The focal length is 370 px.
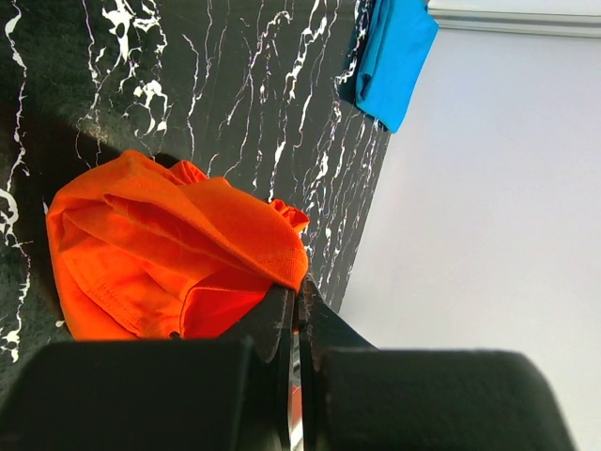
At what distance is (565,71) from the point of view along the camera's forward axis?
0.664 metres

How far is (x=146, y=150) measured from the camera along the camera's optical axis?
299 millimetres

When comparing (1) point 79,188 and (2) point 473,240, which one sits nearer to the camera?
(1) point 79,188

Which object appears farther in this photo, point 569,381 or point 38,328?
point 569,381

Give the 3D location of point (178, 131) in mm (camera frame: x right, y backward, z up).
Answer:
(-107, -319, 85)

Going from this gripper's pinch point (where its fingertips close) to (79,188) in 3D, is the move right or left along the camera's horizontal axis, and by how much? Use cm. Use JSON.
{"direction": "left", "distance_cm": 12.6}

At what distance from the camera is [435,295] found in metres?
0.814

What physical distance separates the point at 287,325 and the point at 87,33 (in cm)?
24.9

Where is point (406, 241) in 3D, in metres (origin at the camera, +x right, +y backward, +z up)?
(0.237, -0.832, -0.027)

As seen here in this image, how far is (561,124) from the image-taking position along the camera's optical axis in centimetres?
67.5

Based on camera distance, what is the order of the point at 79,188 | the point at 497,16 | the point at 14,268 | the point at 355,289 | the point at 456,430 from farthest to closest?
the point at 355,289 → the point at 497,16 → the point at 14,268 → the point at 79,188 → the point at 456,430

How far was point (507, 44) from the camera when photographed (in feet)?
2.304

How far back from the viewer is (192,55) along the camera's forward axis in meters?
0.305

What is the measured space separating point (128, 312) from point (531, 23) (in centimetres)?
81.4

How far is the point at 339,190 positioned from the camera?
640mm

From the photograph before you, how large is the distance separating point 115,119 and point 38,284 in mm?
131

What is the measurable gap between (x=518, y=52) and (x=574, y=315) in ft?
1.691

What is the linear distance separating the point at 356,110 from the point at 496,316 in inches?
20.33

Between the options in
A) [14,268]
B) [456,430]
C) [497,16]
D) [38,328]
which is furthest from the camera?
[497,16]

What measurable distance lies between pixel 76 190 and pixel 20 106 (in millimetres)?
65

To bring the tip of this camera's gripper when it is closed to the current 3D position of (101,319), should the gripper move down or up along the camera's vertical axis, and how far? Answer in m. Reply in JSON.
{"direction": "down", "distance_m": 0.049}

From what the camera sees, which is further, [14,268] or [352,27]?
[352,27]

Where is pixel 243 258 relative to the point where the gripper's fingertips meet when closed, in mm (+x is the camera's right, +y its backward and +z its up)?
(-20, 13, 8)

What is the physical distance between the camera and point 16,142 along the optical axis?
22.1cm

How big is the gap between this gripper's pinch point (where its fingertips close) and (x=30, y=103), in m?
0.203

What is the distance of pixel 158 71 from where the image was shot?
0.285 meters

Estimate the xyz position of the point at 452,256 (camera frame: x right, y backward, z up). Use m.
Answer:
(0.324, -0.787, -0.058)
